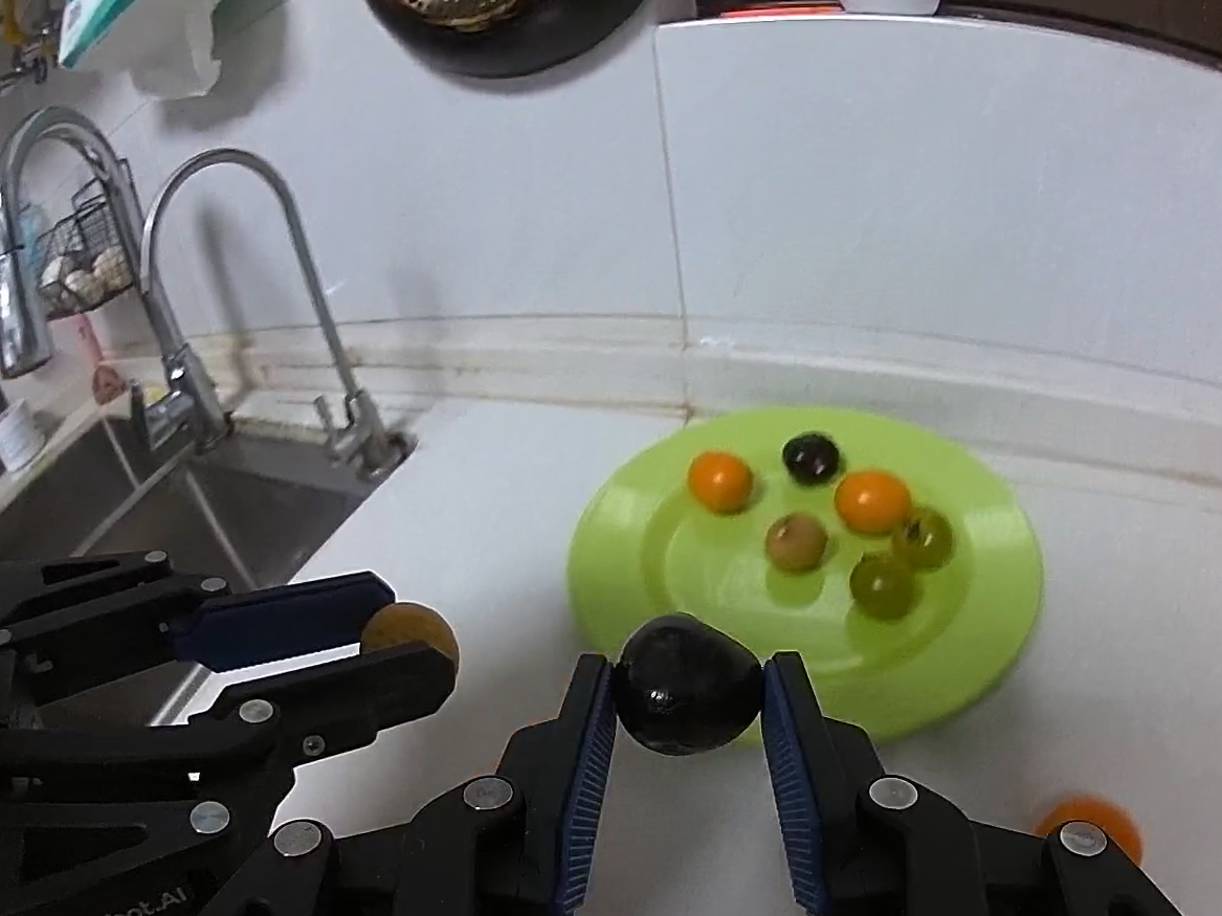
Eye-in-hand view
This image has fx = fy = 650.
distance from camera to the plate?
Approx. 12.0 inches
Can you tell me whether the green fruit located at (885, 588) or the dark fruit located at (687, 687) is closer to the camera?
The dark fruit
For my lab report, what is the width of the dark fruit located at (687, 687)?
Approx. 1.0 inches
